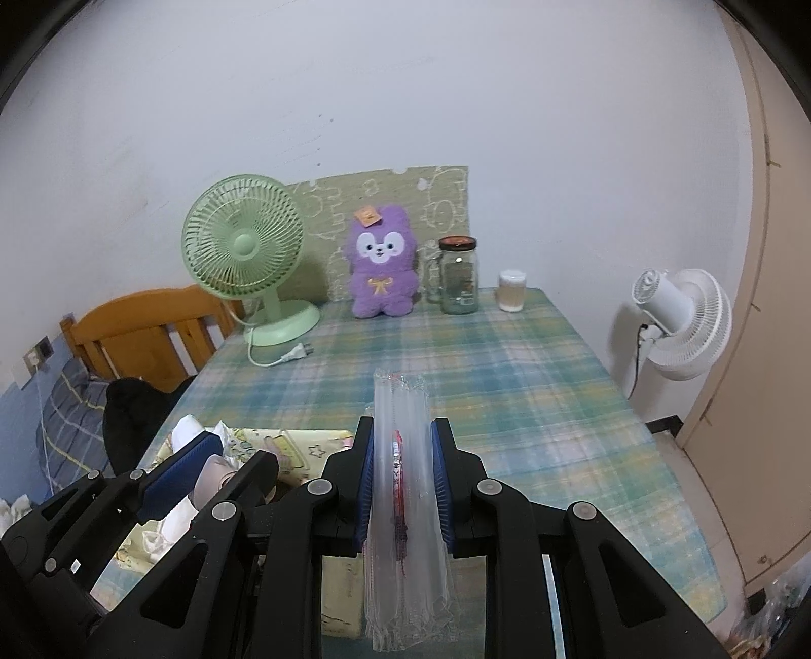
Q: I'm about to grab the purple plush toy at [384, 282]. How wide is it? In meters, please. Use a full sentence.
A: The purple plush toy at [384, 282] is approximately 0.124 m in width.
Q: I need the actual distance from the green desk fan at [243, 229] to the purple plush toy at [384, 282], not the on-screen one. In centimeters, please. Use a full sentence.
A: The vector from the green desk fan at [243, 229] to the purple plush toy at [384, 282] has a length of 27.4 cm.
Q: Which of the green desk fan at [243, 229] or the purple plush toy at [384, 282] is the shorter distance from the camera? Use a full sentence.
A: Of the green desk fan at [243, 229] and the purple plush toy at [384, 282], the camera is closer to the green desk fan.
